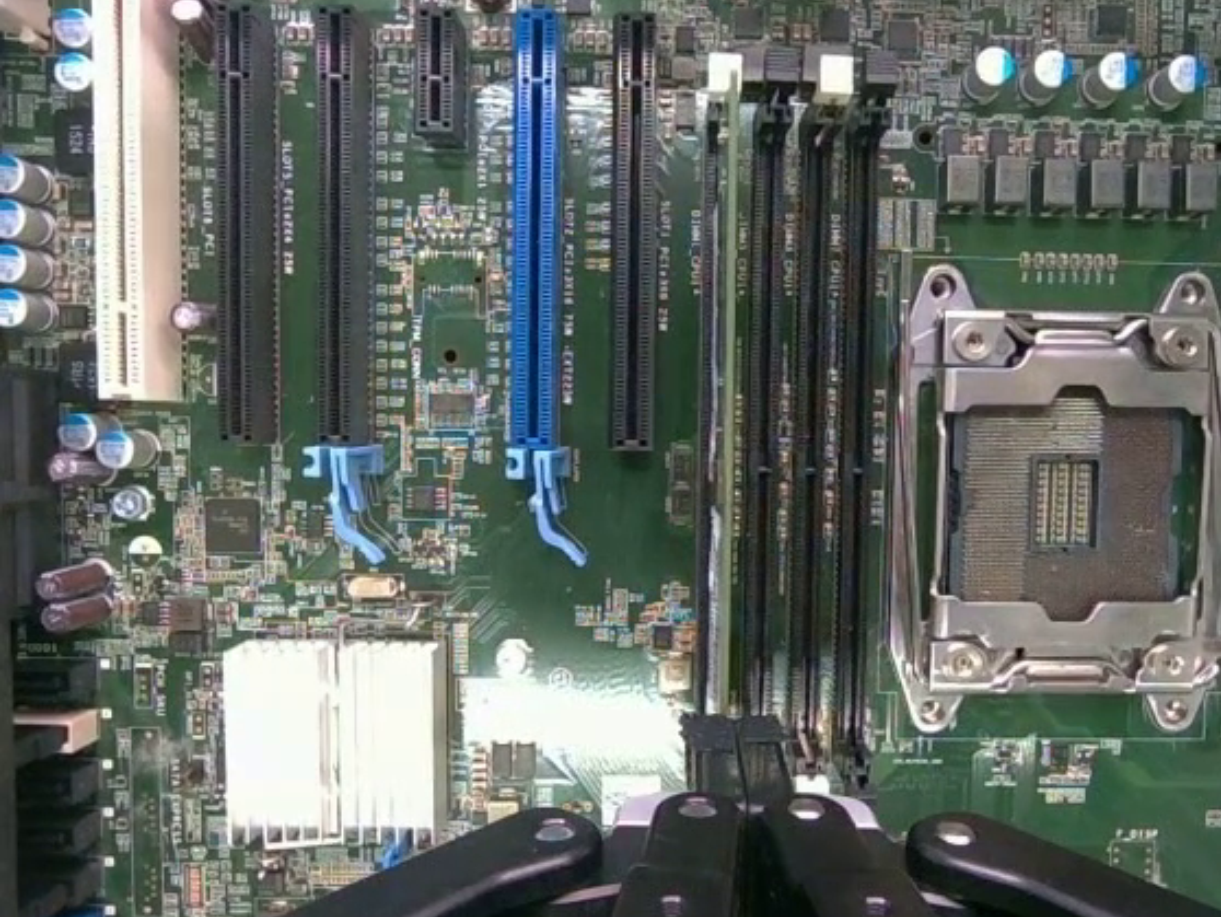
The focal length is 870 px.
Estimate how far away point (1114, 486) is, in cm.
19.0
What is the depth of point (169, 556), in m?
0.188
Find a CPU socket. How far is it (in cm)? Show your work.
Position in the image: (1073, 552)
Edges: (1073, 314), (1073, 692)
Apparent span = 692 - 314 = 378 px
Real span: about 8.3 cm
Distance from the camera = focal length * real span / apparent span = 870 * 8.3 / 378 = 19.1 cm
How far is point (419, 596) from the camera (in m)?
0.189
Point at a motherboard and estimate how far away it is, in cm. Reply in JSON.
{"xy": [556, 353], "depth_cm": 18.7}
